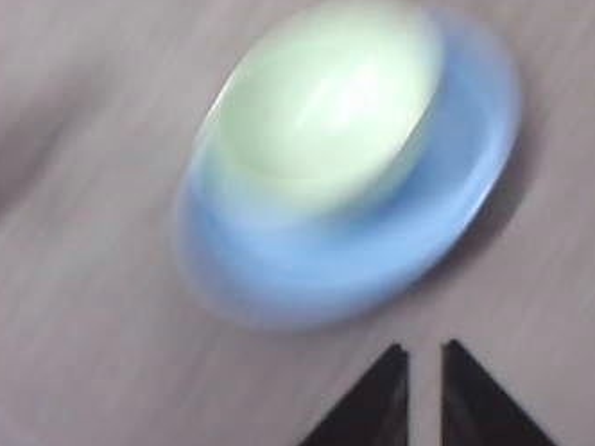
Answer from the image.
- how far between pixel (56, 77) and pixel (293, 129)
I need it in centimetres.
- 25.2 centimeters
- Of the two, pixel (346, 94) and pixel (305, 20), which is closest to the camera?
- pixel (346, 94)
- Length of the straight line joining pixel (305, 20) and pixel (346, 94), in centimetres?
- 12.6 centimeters
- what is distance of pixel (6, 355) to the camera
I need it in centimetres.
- 51.6 centimeters
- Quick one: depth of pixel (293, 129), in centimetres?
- 50.2 centimeters
